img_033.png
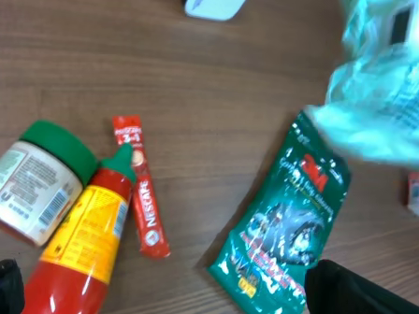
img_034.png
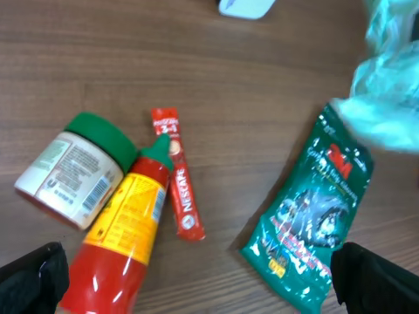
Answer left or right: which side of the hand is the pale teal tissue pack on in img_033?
right
